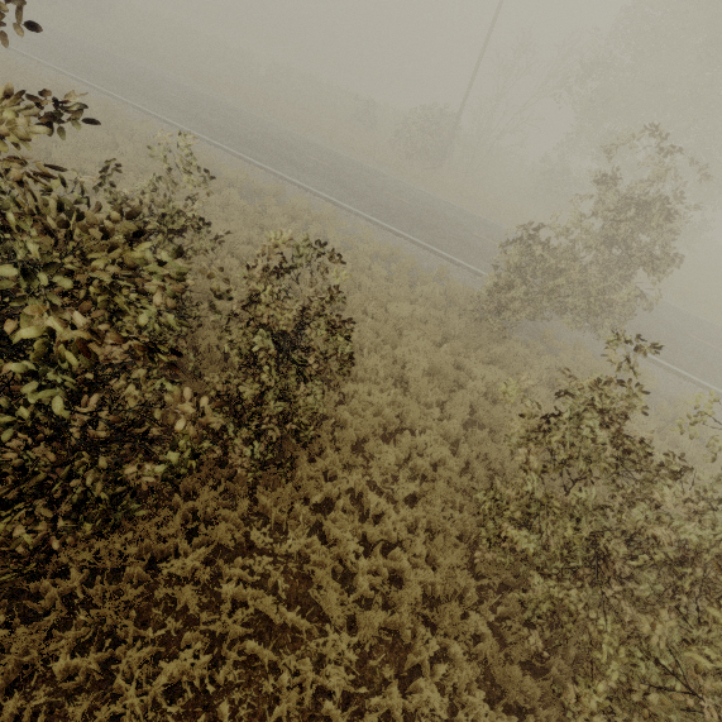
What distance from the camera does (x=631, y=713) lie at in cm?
448

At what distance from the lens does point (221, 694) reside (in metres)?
4.93

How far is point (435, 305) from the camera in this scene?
1283 centimetres

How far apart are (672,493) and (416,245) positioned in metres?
13.6

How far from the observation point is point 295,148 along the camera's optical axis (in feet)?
71.9

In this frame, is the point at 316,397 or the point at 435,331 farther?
the point at 435,331

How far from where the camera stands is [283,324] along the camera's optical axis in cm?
485

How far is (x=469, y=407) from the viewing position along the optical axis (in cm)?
1003

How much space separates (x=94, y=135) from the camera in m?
16.4

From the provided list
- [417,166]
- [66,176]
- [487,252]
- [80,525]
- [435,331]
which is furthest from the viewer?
[417,166]

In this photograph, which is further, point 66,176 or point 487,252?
point 487,252

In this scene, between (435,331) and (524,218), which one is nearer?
(435,331)

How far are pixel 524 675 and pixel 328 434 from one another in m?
4.96

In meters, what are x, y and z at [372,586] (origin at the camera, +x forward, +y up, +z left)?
(6.21, -3.43, -0.19)

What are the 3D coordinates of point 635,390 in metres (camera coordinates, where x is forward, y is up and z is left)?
(11.77, -0.85, -8.16)

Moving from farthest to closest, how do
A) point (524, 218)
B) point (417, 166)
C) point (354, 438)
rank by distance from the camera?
1. point (417, 166)
2. point (524, 218)
3. point (354, 438)

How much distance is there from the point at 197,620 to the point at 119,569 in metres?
1.29

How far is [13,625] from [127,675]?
1443 mm

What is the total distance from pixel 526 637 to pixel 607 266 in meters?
10.3

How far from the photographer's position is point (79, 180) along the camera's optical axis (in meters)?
4.68

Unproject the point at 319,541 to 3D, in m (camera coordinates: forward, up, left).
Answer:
(6.33, -2.80, 0.64)
